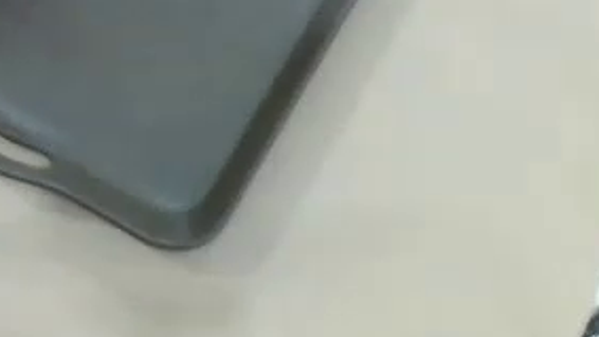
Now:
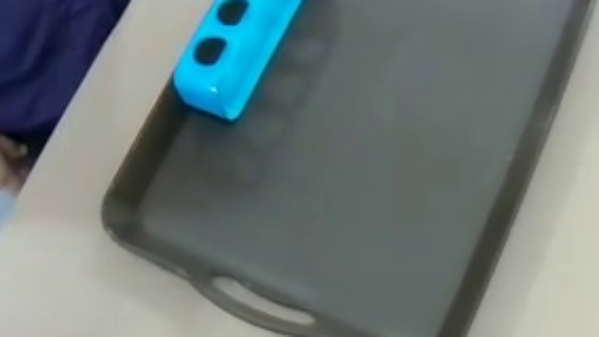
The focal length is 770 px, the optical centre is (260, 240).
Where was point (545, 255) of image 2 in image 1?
[350, 117]
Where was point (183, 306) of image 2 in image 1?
out of view
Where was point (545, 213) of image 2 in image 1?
[356, 66]
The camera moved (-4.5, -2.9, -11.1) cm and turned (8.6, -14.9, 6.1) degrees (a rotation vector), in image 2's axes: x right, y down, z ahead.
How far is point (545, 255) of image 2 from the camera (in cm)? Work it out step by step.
In image 1: (350, 117)
Lens distortion: too large to triangulate
Estimated depth ≈ 53.8 cm
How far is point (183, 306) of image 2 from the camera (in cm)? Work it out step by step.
In image 1: out of view, so can't triangulate
Estimated depth ≈ 57.6 cm
